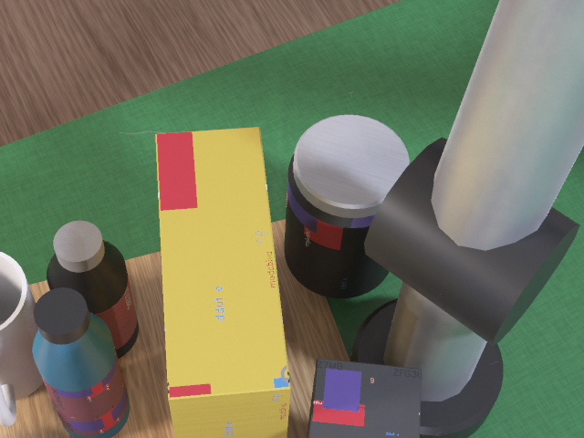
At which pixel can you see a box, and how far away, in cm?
(220, 287), 53.0 cm

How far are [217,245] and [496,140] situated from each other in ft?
0.537

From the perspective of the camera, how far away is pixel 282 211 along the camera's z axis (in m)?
0.795

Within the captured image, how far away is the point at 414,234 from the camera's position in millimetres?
530

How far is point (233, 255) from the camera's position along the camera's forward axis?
54.0cm

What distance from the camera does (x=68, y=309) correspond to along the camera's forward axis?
1.885 ft

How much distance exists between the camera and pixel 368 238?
0.550 m

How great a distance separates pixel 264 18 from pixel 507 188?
1.563 metres

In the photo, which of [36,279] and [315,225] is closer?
[315,225]

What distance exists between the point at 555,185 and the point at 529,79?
74mm

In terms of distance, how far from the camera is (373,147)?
674 millimetres

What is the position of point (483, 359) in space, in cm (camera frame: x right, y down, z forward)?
(13.1, 9.6, 69.3)

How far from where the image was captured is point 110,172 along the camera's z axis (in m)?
0.809

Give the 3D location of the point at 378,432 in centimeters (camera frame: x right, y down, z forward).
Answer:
(4.6, 11.2, 53.4)

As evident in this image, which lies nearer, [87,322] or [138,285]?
[87,322]

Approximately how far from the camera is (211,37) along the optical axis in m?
1.956

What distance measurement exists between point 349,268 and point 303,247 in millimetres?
35

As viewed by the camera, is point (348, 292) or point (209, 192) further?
point (348, 292)
